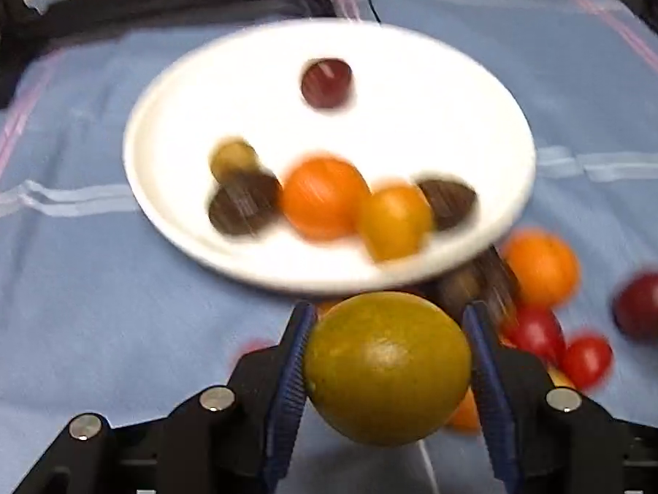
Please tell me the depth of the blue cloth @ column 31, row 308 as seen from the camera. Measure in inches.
Depth: 7.3 in.
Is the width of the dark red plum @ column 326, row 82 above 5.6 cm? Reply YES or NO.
NO
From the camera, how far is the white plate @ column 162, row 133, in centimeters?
26.7 cm.
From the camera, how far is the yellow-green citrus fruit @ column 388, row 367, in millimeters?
89 mm, roughly.
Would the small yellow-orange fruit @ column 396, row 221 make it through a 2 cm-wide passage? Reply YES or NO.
NO
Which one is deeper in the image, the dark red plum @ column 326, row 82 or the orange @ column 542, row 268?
The dark red plum is further away.
